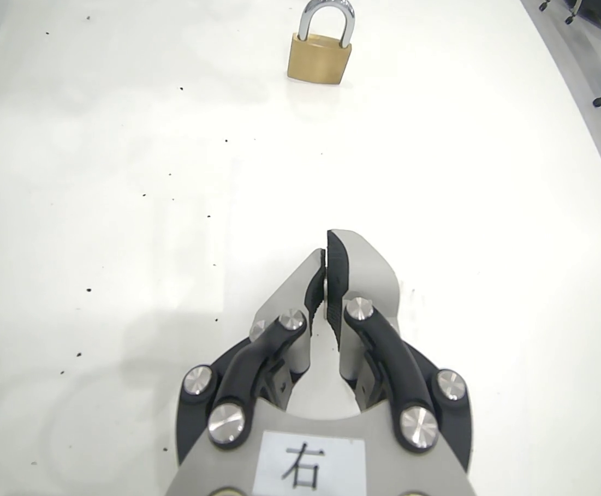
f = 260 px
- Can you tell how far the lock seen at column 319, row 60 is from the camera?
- Approximately 19.4 cm.
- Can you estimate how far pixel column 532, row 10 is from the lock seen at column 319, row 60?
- Approximately 312.4 cm.
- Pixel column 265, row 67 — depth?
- Approximately 21.0 cm.
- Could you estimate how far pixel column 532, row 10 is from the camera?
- Approximately 183.3 cm.
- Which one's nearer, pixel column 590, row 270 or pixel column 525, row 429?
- Pixel column 525, row 429.
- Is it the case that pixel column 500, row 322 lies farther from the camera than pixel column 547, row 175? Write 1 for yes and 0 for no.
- 0
